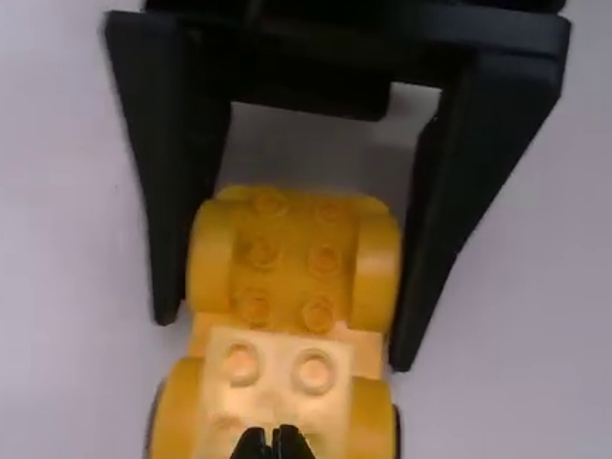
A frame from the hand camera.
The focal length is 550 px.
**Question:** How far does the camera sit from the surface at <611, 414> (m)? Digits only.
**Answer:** 0.159

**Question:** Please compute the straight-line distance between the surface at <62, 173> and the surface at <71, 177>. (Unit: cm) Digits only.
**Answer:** 0.4

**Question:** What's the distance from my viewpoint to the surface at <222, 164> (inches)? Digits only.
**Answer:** 7.5

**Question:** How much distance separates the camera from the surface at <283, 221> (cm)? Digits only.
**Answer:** 15.1

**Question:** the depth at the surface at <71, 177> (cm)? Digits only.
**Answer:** 18.7

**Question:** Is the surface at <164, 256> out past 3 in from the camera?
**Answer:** yes

